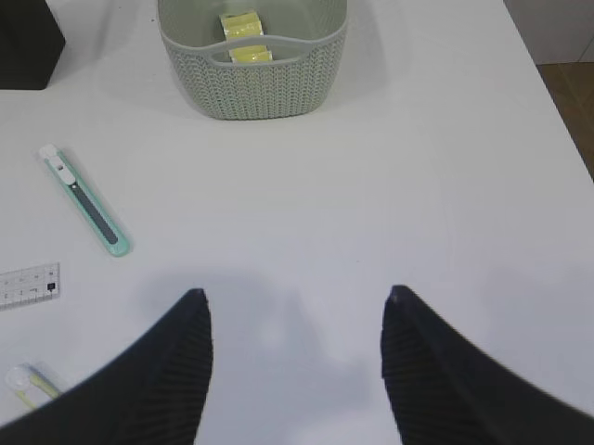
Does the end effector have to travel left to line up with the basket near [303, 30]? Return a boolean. false
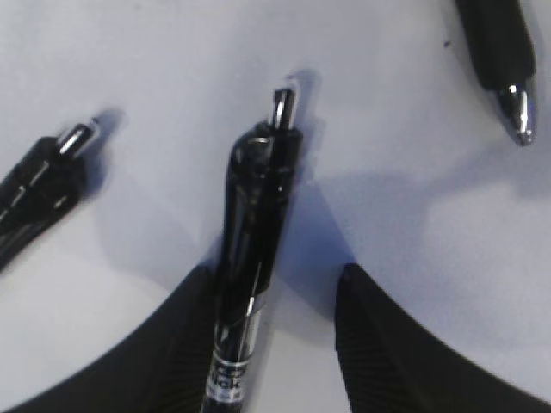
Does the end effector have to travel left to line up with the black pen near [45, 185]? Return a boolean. true
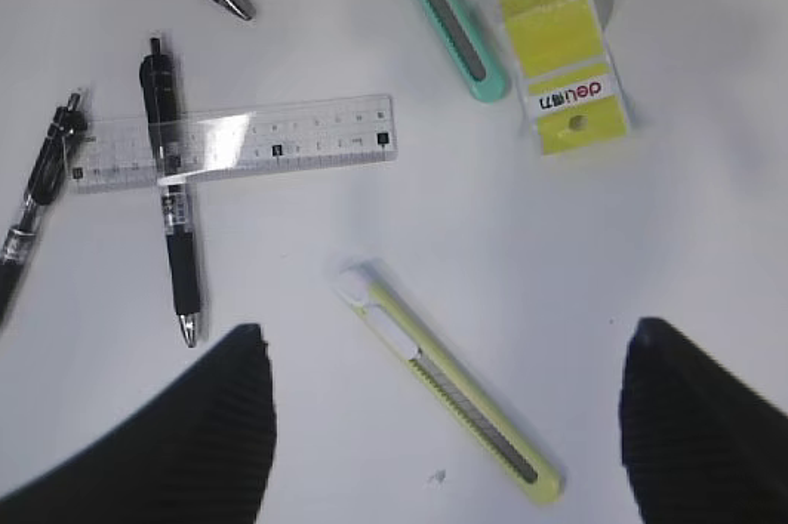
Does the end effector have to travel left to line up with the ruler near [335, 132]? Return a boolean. true
